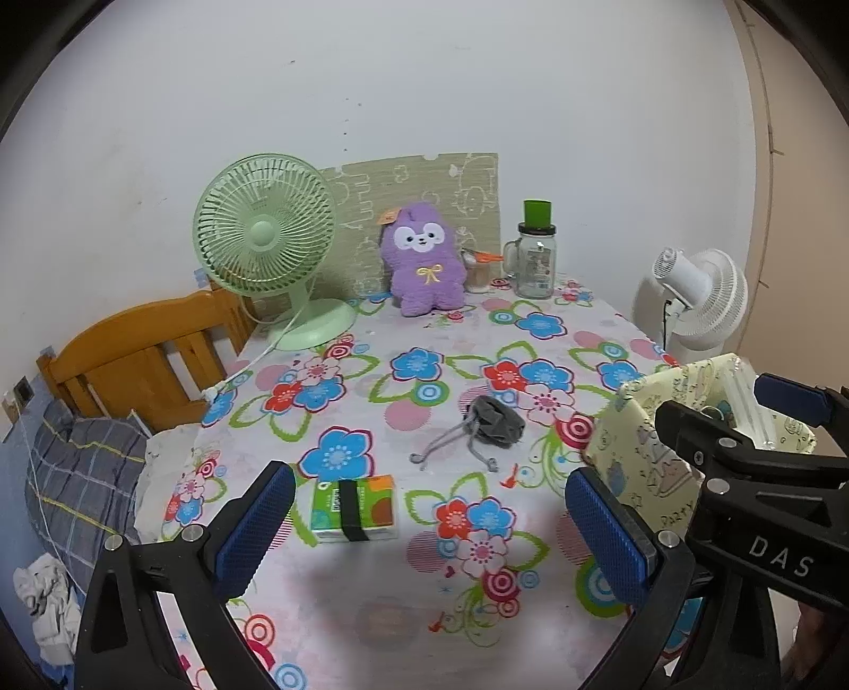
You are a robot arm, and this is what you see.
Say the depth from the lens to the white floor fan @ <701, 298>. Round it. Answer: roughly 60 cm
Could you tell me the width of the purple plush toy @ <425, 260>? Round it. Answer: roughly 13 cm
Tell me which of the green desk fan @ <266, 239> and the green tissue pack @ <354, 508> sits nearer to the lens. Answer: the green tissue pack
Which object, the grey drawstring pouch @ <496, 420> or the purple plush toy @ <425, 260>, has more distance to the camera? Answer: the purple plush toy
